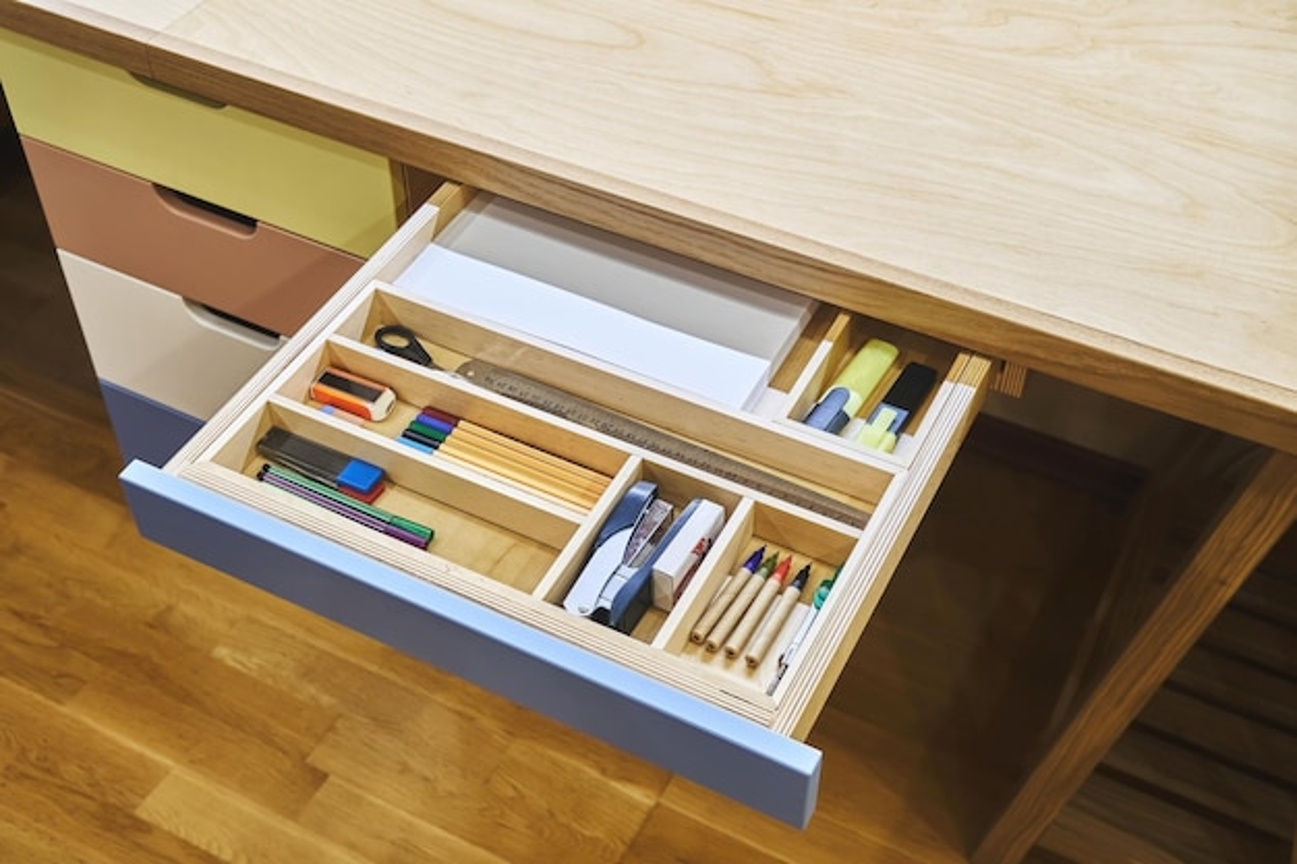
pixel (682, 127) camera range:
1.48m.
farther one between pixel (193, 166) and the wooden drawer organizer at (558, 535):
Pixel (193, 166).
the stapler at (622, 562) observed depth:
1.32m.
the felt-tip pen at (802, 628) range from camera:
1.29m.
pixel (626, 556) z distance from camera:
1.32m.
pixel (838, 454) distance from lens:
1.36m.
